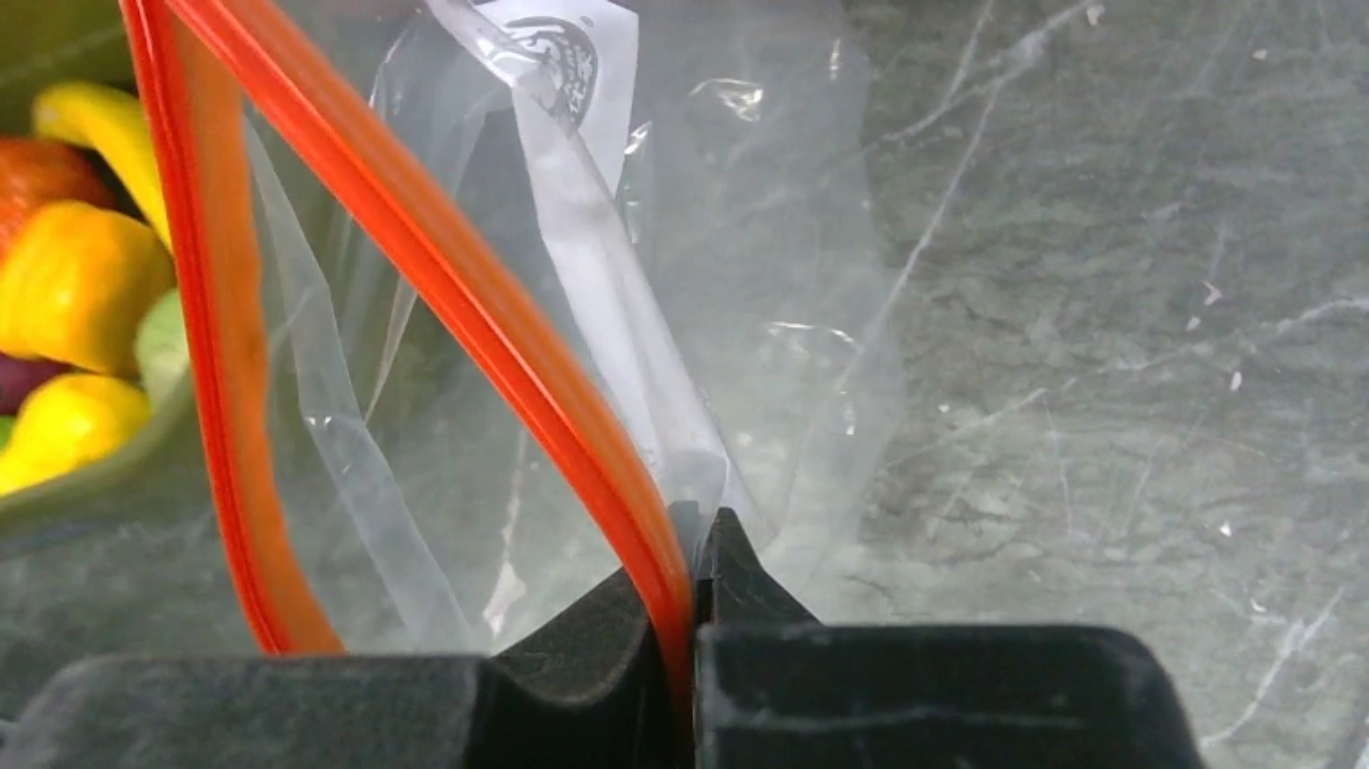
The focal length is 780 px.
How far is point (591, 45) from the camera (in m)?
0.417
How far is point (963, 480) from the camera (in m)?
0.369
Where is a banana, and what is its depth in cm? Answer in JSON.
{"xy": [88, 115], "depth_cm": 40.1}
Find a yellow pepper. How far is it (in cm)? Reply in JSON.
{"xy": [83, 276], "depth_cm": 36.7}
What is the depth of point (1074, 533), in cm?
35.8
